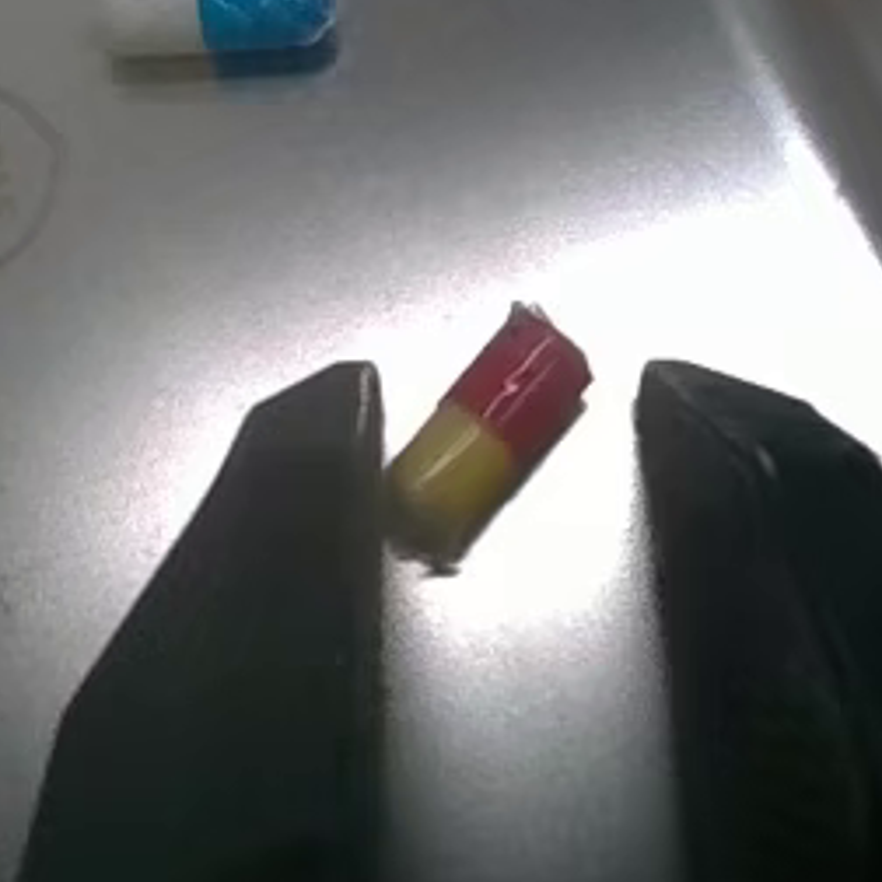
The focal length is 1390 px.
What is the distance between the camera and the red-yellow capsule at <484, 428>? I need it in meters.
0.101 m
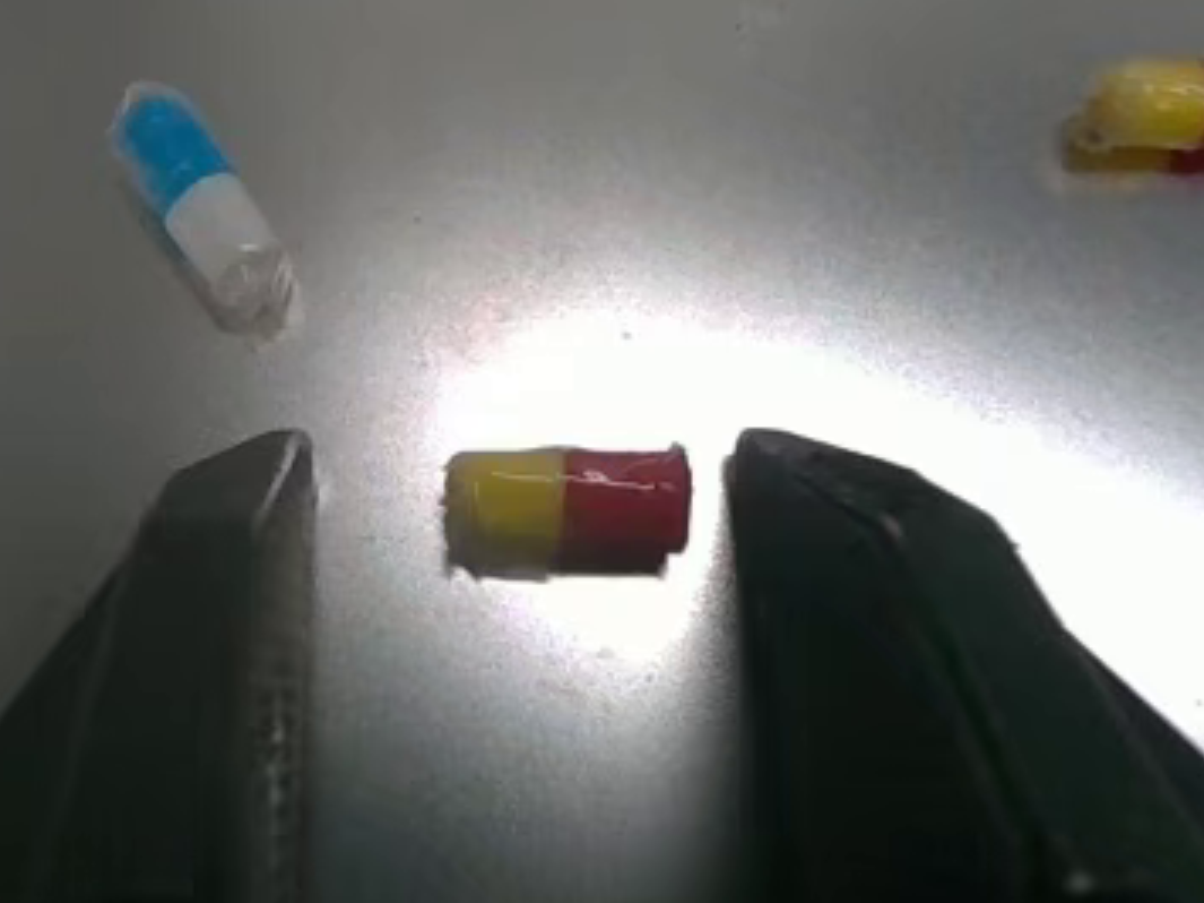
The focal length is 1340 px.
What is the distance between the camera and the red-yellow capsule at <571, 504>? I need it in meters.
0.098 m
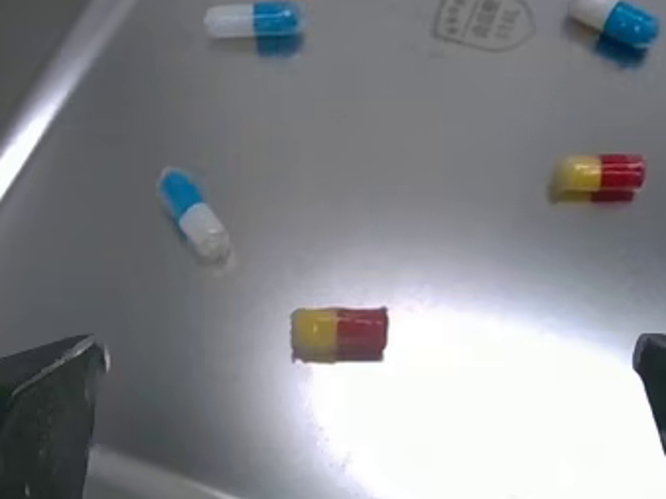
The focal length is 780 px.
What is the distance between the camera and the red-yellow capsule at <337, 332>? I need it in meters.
0.146 m
